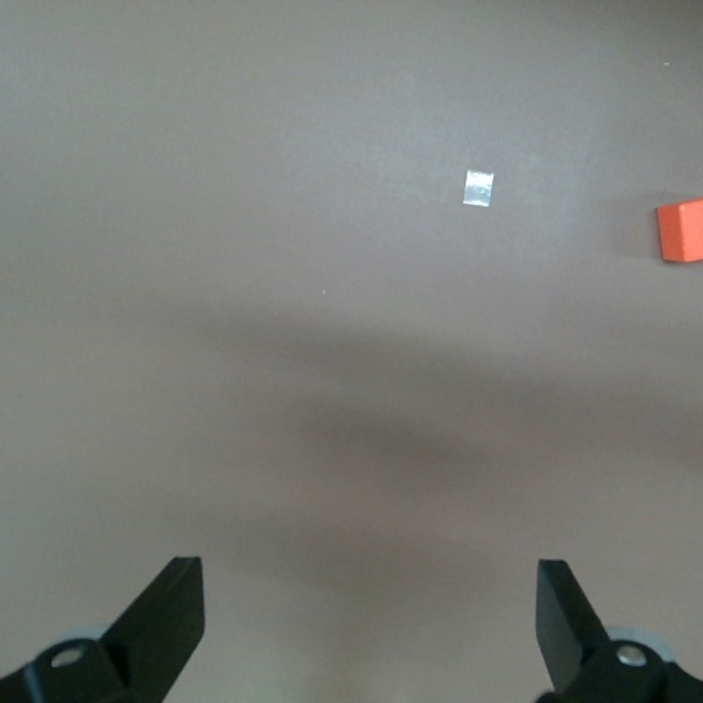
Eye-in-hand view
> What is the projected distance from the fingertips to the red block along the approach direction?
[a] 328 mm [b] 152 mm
[a] 328 mm
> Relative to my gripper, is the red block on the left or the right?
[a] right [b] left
[a] right
